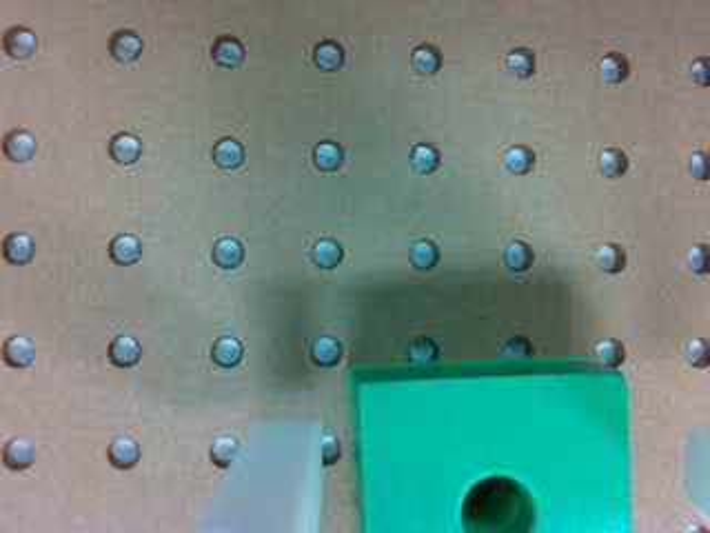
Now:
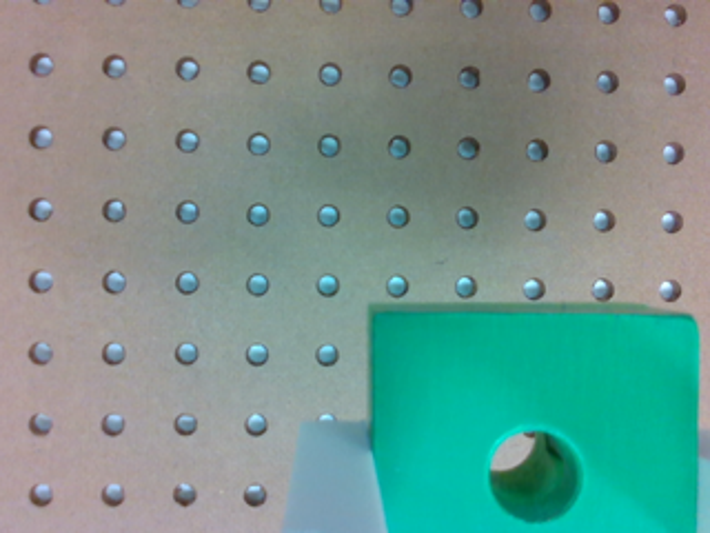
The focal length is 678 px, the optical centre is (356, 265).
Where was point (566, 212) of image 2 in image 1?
[653, 247]
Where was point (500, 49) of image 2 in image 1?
[563, 24]
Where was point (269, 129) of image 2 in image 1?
[243, 132]
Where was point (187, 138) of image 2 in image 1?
[125, 144]
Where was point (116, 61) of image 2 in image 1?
[22, 34]
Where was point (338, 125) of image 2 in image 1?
[340, 127]
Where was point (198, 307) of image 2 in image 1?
[141, 386]
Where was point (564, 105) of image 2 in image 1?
[649, 101]
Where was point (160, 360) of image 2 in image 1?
[86, 464]
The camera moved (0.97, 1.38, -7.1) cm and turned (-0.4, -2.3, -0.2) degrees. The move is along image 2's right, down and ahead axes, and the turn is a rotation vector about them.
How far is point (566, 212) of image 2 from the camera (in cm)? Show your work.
Same point in image 1: (653, 247)
Lens distortion: small
Corrected for the turn = (653, 247) rotated by (0.4, 2.3, 0.2) degrees = (686, 243)
Shift in x = 686 - 566 = 120 px
Pixels from centre = 686 - 356 = 330 px
Depth = (focal length * move right - pixels from centre * move ahead) / shift = (678 * 0.97 - 330 * (-7.1)) / 120 = (657.66 - (-2343)) / 120 = 3000.66 / 120 = 25.0 cm
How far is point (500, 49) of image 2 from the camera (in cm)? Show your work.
Same point in image 1: (563, 24)
Lens distortion: small
Corrected for the turn = (563, 24) rotated by (0.4, 2.3, 0.2) degrees = (595, 16)
Shift in x = 595 - 500 = 95 px
Pixels from centre = 595 - 356 = 239 px
Depth = (focal length * move right - pixels from centre * move ahead) / shift = (678 * 0.97 - 239 * (-7.1)) / 95 = (657.66 - (-1696.9)) / 95 = 2354.56 / 95 = 24.8 cm
